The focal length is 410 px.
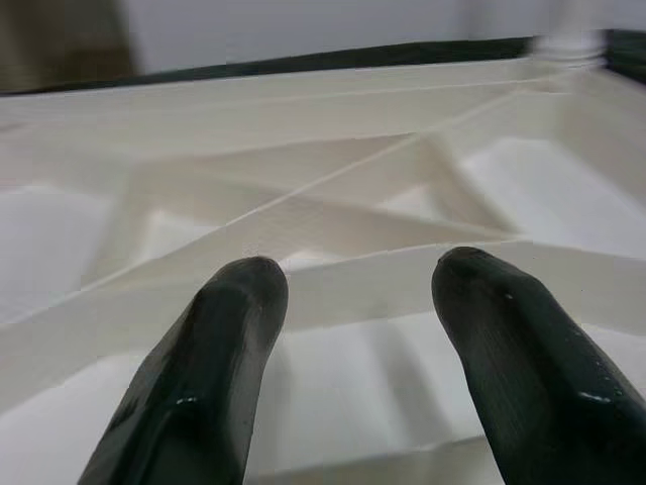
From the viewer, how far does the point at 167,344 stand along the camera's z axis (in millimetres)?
65

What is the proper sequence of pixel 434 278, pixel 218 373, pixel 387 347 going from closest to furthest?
pixel 218 373
pixel 434 278
pixel 387 347

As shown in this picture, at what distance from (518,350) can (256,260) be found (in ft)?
0.189

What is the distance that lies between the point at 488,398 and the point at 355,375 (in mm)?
68

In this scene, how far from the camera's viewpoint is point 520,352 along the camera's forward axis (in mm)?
65

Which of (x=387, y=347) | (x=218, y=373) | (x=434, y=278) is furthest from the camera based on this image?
(x=387, y=347)

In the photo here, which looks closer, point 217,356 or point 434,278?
point 217,356

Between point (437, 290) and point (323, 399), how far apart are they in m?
0.058

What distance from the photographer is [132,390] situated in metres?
0.062

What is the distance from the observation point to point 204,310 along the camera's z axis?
69 mm

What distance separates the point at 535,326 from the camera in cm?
6.5

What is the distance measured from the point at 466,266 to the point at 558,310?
2.2 cm

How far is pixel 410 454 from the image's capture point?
0.382 feet

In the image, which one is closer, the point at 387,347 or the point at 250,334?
the point at 250,334

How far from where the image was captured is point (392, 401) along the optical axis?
0.428ft

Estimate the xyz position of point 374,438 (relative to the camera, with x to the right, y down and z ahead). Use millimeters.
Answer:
(14, 57, 121)

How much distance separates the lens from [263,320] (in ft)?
0.263

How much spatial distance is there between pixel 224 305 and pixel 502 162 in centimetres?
23.2

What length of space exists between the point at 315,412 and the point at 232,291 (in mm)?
71

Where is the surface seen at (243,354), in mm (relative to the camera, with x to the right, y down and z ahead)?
(-13, 18, 67)

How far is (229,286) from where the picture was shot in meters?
0.075

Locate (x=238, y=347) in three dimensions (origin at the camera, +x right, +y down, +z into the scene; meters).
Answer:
(-0.014, 0.016, 0.065)

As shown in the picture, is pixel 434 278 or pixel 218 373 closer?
pixel 218 373
